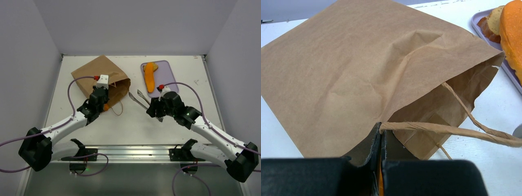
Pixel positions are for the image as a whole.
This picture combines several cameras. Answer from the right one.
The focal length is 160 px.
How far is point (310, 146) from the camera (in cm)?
19.6
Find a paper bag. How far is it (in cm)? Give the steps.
Position in the image: (350, 74)
Edge pixels: (272, 112), (472, 34)
Span in the image = sqrt((472 - 272)^2 + (112 - 34)^2) = 215 px
Physical span ≈ 29.3 cm
Distance = focal length * physical span / span in the image = 160 * 29.3 / 215 = 21.8 cm
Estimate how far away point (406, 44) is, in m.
0.23
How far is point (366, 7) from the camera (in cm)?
29.2
